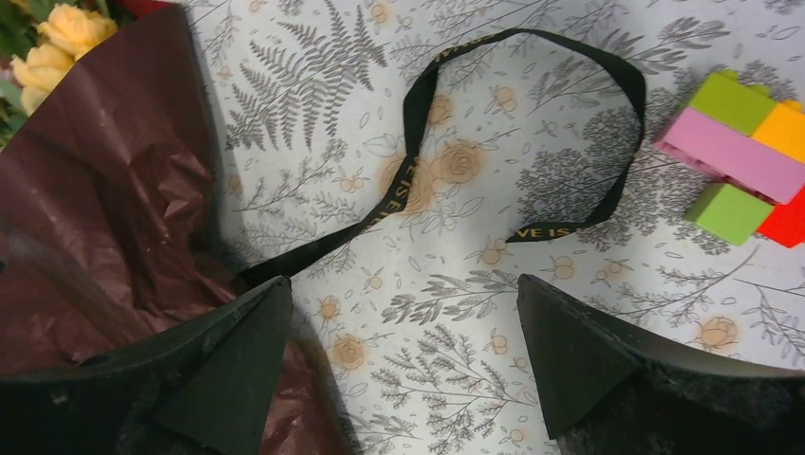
Operator: The small multicoloured block toy @ <733, 136>: nearer than 0.1 m to the end effector's fingertips? Return a boolean.
Robot: False
Operator: The black ribbon: nearer than 0.1 m to the end effector's fingertips? Return a boolean.
Robot: False
Operator: The big pink block @ <702, 142>: nearer than 0.07 m to the end effector's fingertips? Return a boolean.
Robot: False
Operator: The orange-red block @ <780, 227>: nearer than 0.39 m to the end effector's fingertips? Return a boolean.
Robot: True
